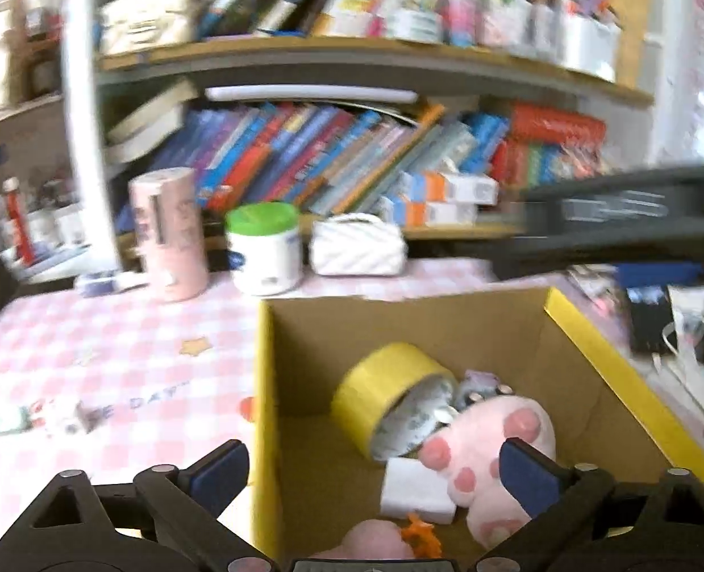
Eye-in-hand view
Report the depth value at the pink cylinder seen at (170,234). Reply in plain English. Roughly 48.0 cm.
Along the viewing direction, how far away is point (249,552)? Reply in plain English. Somewhere near 6.0 cm.
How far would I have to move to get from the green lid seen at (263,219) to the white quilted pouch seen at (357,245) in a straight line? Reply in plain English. Close to 12.7 cm.
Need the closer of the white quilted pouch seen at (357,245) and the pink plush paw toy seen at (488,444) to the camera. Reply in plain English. The pink plush paw toy is closest.
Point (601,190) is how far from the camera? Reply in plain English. About 9.9 cm from the camera.
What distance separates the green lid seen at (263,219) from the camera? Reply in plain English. I'd say 50.8 cm.
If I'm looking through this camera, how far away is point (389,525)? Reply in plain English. The camera is 21.1 cm from point (389,525).
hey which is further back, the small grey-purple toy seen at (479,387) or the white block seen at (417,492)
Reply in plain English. The small grey-purple toy.
